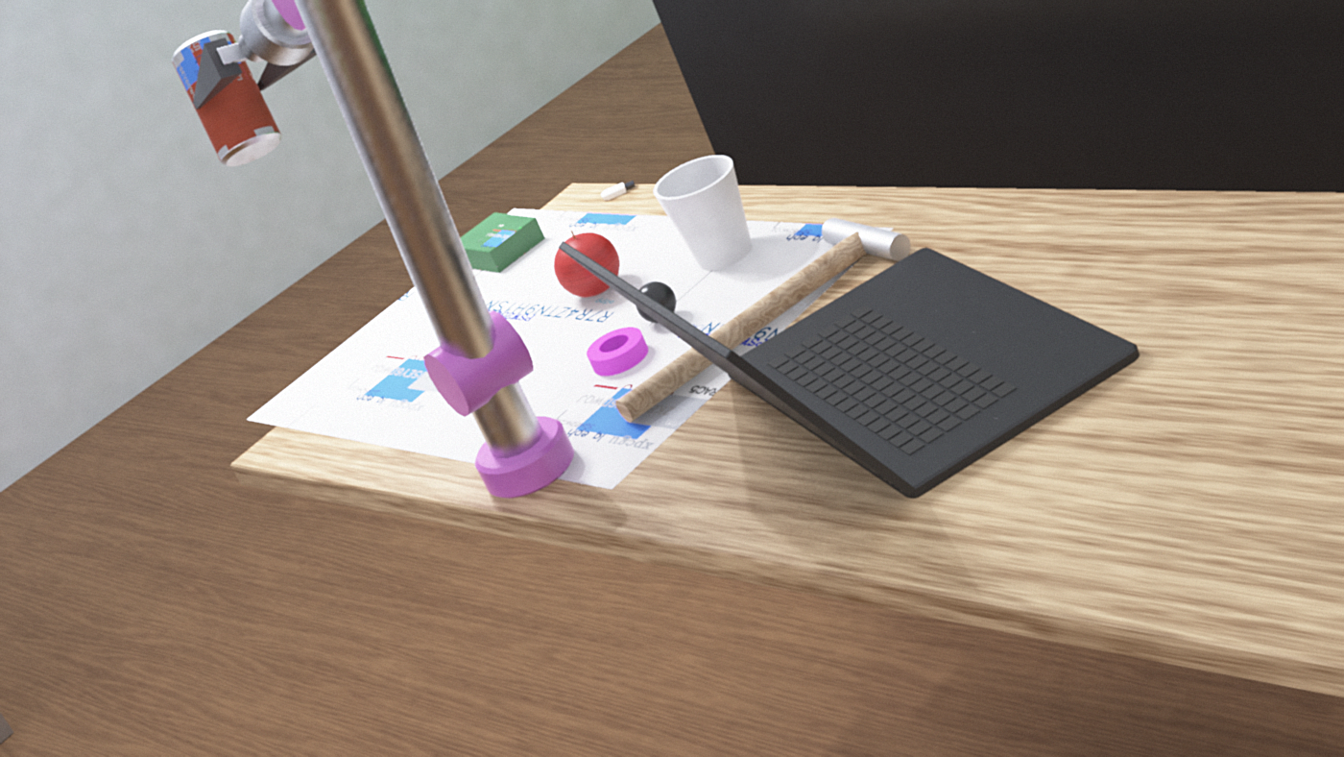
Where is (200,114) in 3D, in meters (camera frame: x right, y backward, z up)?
(-0.468, -2.104, 0.262)

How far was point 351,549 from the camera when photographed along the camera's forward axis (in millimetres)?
3866

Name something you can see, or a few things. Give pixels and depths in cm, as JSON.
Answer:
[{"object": "can", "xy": [231, 109], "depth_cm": 208.6}]

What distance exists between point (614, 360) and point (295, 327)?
9.505 ft

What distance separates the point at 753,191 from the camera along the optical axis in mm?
2363

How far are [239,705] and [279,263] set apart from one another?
1761 millimetres

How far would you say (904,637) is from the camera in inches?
118.79

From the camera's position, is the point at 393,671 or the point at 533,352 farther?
the point at 393,671

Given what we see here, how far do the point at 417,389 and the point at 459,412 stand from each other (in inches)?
12.41

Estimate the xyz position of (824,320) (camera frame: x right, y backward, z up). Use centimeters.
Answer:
(14.4, -201.2, 5.5)

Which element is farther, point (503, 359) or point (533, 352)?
point (533, 352)

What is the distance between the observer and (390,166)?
1787 millimetres

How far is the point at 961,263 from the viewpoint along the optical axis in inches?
78.92

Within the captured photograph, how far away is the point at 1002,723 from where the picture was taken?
2780 mm

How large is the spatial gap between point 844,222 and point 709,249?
15.2cm

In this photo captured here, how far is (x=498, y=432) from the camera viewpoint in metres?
1.953

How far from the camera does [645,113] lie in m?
5.195

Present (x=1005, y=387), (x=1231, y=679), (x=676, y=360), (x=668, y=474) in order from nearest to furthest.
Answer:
(x=1005, y=387)
(x=668, y=474)
(x=676, y=360)
(x=1231, y=679)
